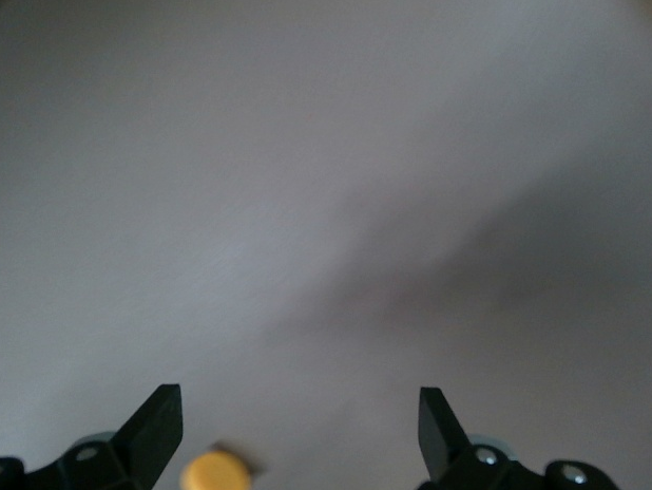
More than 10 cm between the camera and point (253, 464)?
yes
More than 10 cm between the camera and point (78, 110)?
yes
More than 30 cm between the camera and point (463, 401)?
no
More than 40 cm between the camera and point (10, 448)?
no
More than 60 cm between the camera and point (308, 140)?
no
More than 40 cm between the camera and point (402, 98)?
no
